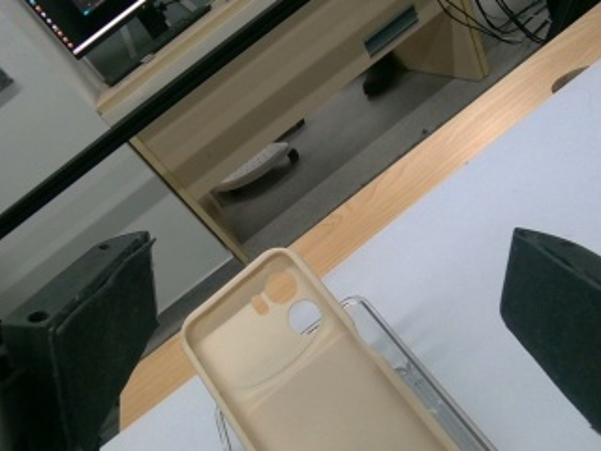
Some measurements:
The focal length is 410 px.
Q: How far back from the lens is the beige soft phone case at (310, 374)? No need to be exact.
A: 21 centimeters
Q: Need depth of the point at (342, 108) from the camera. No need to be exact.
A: 205 centimeters
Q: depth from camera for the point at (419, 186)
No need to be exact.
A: 41 centimeters
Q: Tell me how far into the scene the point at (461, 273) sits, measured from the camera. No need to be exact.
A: 29 centimeters
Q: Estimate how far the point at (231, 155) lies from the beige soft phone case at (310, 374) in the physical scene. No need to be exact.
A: 122 centimeters
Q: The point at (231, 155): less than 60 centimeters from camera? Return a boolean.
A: false
